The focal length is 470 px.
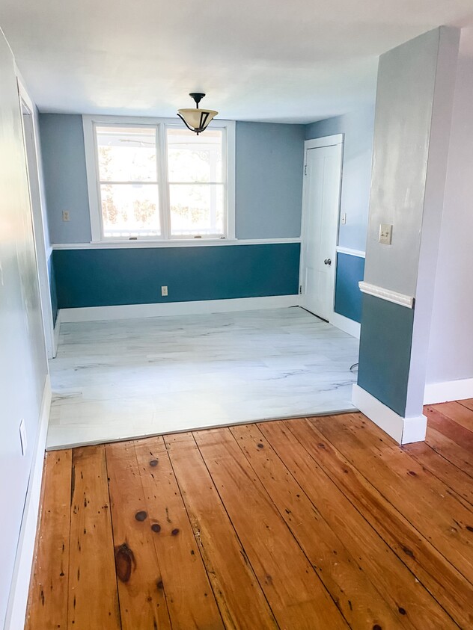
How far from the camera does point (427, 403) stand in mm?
3310

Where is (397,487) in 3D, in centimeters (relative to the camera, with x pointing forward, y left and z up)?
(240, -82, -88)

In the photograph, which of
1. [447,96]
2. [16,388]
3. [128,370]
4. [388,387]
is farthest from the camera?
[128,370]

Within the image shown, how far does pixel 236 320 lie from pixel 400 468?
10.2 feet

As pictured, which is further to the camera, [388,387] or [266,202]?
[266,202]

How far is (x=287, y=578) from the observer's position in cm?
184

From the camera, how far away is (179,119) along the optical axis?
5104 millimetres

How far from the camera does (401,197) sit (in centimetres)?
263

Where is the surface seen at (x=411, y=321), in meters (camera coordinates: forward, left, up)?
(2.62, -0.97, -0.04)

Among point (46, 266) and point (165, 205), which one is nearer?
point (46, 266)

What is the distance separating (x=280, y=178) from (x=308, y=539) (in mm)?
4457

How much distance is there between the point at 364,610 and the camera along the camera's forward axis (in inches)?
67.0

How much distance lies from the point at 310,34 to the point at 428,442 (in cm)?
235

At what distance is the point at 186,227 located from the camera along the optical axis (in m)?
5.50

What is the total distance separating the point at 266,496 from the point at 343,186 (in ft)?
11.5

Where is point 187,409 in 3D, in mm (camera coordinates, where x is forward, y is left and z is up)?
(3210, 334, -643)

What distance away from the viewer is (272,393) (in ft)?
11.4

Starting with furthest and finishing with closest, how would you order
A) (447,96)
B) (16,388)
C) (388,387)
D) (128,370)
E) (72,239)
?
(72,239) → (128,370) → (388,387) → (447,96) → (16,388)

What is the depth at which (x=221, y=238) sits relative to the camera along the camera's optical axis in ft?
18.5

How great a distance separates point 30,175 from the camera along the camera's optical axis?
3848 millimetres

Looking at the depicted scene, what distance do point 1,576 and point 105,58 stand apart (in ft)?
8.70

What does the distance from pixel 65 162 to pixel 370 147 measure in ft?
10.1

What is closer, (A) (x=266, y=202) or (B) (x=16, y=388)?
(B) (x=16, y=388)
